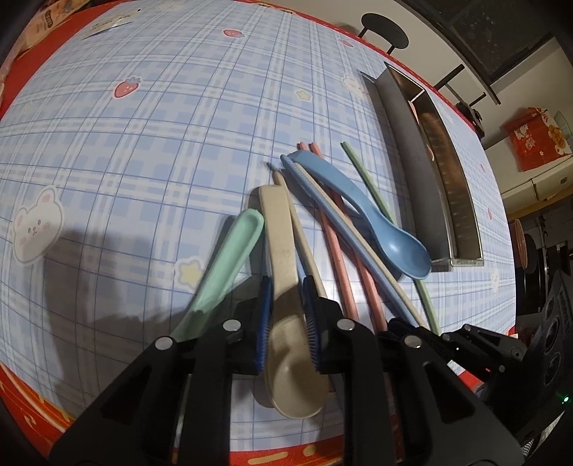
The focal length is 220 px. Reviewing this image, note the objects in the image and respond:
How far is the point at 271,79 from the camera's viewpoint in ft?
0.603

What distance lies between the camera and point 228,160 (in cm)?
14.4

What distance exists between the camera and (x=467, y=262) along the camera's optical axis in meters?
0.157

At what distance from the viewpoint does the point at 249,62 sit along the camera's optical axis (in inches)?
7.19

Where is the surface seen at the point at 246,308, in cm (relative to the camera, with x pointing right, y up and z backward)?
(-1.7, -3.4, -9.1)

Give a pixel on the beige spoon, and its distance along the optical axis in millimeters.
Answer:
(287, 287), 113 millimeters

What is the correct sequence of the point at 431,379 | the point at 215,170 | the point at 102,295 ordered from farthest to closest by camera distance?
the point at 215,170 → the point at 102,295 → the point at 431,379

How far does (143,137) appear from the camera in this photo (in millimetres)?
125

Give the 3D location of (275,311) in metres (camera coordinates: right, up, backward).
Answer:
(-0.006, -0.042, -0.110)

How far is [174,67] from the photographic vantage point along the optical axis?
0.150m

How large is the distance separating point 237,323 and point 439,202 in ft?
0.618

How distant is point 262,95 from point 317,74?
3.79 inches

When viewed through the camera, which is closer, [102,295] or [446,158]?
[102,295]

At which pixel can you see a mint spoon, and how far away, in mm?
(222, 262), 119 mm

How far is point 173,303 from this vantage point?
10.9cm

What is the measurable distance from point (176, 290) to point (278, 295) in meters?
0.058

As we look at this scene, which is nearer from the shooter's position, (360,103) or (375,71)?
(360,103)

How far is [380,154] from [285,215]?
14.2 cm

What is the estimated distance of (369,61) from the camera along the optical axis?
0.293m
